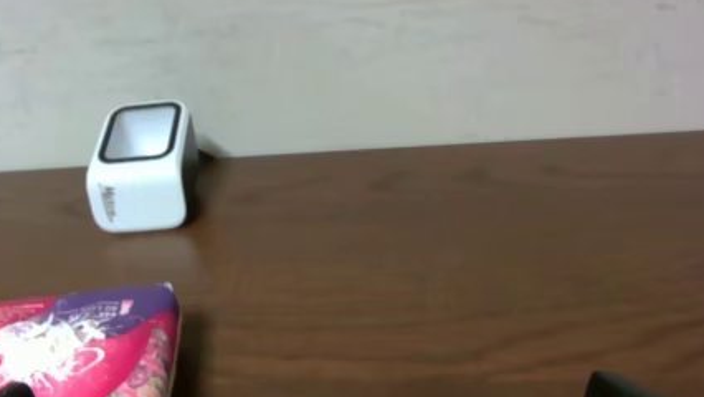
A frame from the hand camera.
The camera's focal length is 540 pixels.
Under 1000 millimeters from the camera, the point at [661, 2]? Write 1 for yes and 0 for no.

1

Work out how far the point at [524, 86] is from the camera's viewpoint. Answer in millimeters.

576

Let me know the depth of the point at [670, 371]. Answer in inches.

12

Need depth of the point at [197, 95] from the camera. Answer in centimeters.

58

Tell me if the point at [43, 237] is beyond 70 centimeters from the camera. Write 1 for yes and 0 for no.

0

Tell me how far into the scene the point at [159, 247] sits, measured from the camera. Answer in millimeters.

454

